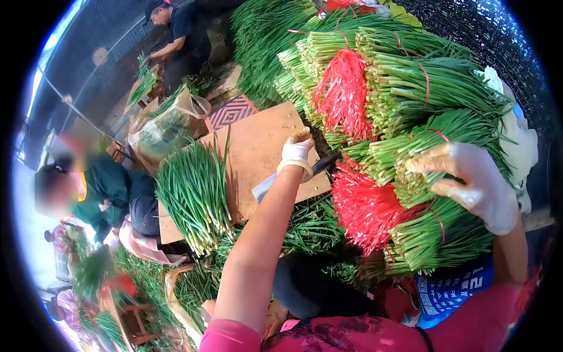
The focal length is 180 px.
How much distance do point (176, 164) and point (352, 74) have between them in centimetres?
67.4

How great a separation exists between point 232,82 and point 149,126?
83.8cm

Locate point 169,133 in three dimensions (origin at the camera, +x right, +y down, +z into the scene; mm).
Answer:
(-817, -298, 1025)

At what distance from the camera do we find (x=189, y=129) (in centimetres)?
109.5

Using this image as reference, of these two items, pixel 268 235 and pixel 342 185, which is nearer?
pixel 268 235

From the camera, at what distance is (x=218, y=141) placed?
66.8cm

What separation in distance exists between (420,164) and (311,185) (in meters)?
0.365

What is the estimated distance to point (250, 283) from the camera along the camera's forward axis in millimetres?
216

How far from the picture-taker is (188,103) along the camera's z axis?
103.5 centimetres

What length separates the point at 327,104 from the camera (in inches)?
15.73

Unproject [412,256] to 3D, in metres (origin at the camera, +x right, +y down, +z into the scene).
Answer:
(0.252, 0.162, 0.274)

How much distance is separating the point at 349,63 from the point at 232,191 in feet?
1.674

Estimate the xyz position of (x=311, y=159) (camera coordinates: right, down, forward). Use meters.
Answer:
(0.072, -0.053, 0.548)

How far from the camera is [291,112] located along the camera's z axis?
65.0 centimetres

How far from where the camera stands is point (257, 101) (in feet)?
4.189

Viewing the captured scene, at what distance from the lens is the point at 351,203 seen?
380 millimetres

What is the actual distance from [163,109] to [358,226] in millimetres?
1524

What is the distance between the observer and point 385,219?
13.46 inches

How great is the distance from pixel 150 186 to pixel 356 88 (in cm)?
99.9
